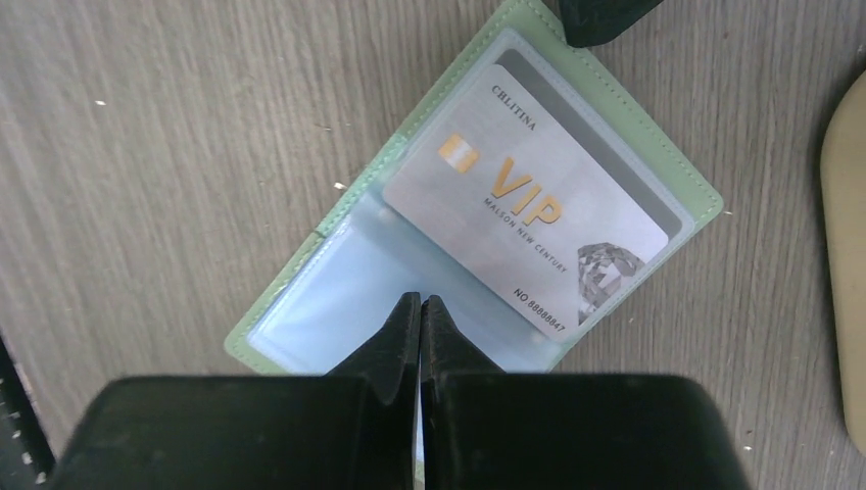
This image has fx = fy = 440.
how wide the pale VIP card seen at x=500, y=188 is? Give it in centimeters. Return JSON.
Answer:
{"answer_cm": 5.4}
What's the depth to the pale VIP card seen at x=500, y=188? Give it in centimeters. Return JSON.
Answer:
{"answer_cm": 14.2}
